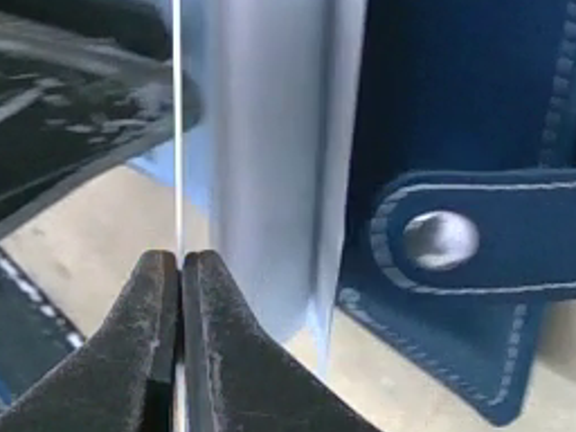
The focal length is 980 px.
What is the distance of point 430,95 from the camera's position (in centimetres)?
18.2

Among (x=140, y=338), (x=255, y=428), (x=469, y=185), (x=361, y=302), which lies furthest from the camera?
(x=361, y=302)

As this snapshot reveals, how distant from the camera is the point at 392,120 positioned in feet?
0.626

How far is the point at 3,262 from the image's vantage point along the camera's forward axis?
367 millimetres

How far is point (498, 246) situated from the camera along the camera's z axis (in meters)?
0.157

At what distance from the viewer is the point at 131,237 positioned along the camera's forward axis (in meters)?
0.298

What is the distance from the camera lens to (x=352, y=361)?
0.237 m

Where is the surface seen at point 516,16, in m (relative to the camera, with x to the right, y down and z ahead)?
(0.037, -0.033, 0.164)

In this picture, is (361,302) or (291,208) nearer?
(291,208)

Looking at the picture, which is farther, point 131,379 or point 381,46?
point 381,46

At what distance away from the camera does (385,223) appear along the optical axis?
6.14 inches

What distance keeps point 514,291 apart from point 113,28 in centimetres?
10.2

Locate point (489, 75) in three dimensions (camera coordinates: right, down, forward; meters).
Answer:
(0.034, -0.024, 0.171)

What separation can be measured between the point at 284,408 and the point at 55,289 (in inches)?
10.72

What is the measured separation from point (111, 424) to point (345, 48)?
109 mm

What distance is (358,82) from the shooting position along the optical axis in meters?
0.194

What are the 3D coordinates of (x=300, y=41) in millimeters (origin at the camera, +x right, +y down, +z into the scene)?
(2, -31, 174)

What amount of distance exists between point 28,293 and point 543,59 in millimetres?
245

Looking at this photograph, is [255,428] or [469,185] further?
[469,185]

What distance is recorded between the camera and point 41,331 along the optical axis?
356 millimetres

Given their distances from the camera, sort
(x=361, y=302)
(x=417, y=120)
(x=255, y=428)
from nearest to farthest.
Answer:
(x=255, y=428)
(x=417, y=120)
(x=361, y=302)
